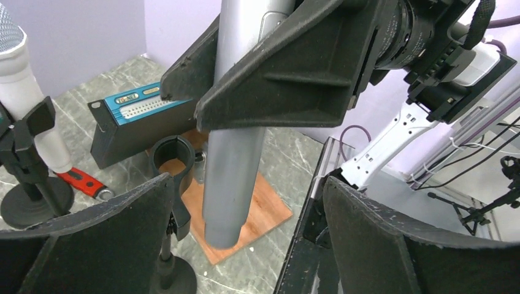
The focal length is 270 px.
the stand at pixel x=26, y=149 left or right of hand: left
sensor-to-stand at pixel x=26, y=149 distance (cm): 24
